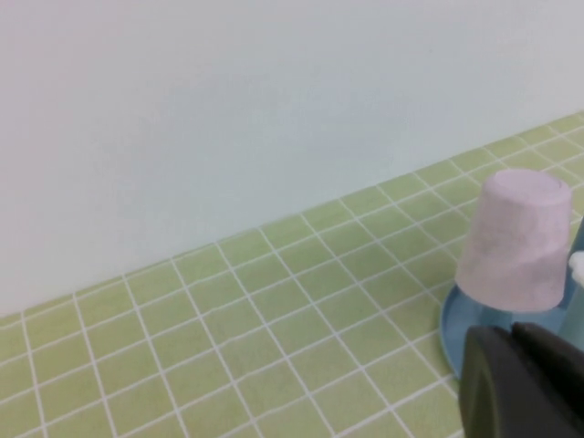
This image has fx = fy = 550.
The scene depth at the spot at column 299, row 206 is 69.3 centimeters.
From the viewpoint of this photo, the spot at column 264, row 42 is 54.2 centimeters away.
Between the spot at column 510, row 167 and the spot at column 326, row 307, the nearer to the camera turns out to be the spot at column 326, row 307.
Between the spot at column 562, row 218 and the spot at column 70, row 339, the one closer to the camera is the spot at column 562, row 218.
Between the spot at column 541, row 234 and the spot at column 562, row 218, the distance is 1.9 centimeters.
The distance between the camera and the spot at column 541, row 234 comes out to 41.2 centimeters.
